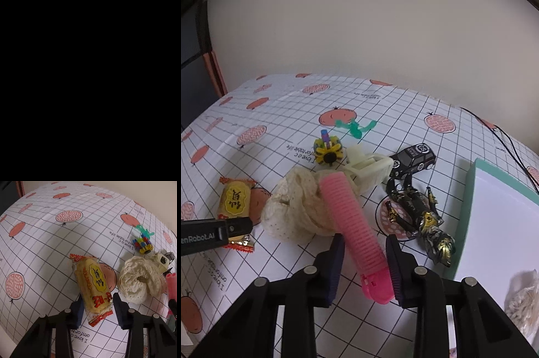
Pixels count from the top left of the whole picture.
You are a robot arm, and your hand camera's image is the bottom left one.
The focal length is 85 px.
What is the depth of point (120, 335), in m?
0.127
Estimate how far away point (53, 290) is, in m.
0.129
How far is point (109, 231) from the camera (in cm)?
18.4
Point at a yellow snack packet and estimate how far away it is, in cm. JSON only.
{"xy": [93, 283], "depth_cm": 10.3}
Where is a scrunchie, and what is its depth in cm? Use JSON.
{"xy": [137, 280], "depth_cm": 13.2}
